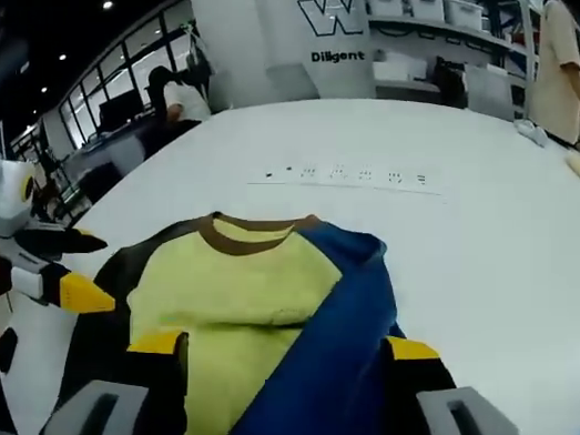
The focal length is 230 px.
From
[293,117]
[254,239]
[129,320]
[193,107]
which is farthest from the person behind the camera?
[193,107]

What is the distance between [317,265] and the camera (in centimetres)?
18.0

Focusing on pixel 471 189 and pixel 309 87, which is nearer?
pixel 471 189

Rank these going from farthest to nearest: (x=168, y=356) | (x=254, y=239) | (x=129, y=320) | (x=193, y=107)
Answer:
(x=193, y=107) → (x=254, y=239) → (x=129, y=320) → (x=168, y=356)

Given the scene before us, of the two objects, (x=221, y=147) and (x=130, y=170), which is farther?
(x=130, y=170)

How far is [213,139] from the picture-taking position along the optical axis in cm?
60.1

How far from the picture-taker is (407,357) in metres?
0.077

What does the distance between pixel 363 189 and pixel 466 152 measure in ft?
0.890

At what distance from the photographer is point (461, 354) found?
115mm

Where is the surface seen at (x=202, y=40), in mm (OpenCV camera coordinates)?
(-834, -1788, 1717)

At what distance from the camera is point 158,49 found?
2.477 metres

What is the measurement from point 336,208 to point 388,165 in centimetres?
13.4

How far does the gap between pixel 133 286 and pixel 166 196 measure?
0.721 feet

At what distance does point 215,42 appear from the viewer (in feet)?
5.749

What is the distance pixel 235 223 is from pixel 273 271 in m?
0.099

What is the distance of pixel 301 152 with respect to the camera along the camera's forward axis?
1.345 feet

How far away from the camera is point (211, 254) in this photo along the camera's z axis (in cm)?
22.7

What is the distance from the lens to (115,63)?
265.1 centimetres

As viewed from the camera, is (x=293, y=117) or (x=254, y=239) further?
(x=293, y=117)

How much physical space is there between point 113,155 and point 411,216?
2416 mm

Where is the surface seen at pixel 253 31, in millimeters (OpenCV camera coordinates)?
(-313, -1762, 1671)

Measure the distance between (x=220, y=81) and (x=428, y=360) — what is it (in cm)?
216.0

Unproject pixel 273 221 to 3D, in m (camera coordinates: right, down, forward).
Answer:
(-0.019, 0.004, 0.263)
